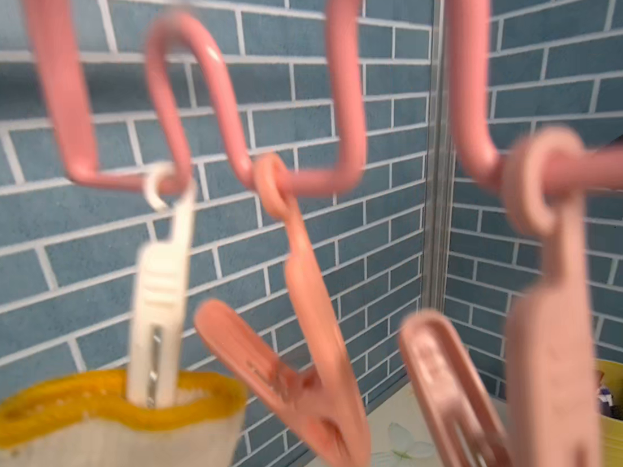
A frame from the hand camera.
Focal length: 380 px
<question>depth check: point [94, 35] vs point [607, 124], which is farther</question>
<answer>Point [607, 124].</answer>
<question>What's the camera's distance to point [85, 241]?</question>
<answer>Approximately 0.319 metres.</answer>
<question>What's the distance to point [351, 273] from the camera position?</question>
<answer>Approximately 0.595 metres.</answer>
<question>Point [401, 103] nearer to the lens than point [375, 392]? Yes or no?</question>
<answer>Yes.</answer>
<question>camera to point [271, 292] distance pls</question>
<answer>Approximately 0.485 metres.</answer>
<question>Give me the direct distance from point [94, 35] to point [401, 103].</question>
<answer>Approximately 0.423 metres.</answer>
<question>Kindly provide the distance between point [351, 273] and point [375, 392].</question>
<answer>Approximately 0.261 metres.</answer>
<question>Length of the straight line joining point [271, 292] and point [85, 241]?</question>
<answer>Approximately 0.226 metres.</answer>
